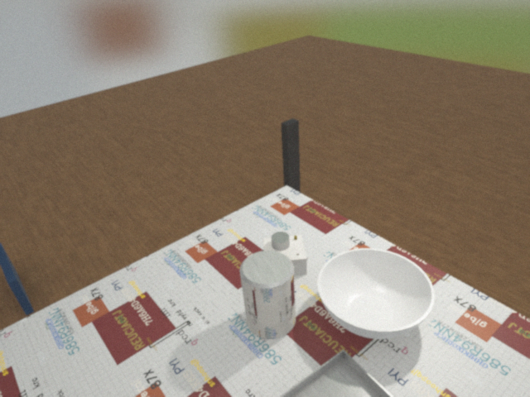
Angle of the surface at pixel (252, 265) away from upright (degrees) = 90 deg
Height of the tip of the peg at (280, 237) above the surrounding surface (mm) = 17 mm
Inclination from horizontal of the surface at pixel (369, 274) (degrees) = 50 deg
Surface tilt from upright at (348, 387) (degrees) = 90 deg
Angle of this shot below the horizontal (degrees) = 33 deg
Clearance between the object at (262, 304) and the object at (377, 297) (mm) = 34 mm
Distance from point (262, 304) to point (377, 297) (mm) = 199 mm
